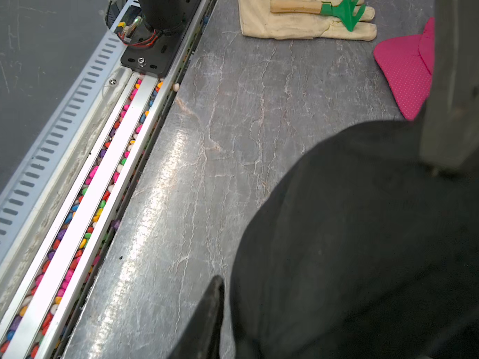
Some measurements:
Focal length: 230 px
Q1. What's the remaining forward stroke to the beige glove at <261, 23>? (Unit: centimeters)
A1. 39.4 centimeters

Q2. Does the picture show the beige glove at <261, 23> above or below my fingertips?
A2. above

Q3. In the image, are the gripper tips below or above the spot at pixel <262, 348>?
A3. above

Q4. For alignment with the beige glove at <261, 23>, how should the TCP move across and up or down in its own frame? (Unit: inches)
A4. 0.8 inches right, 4.0 inches up

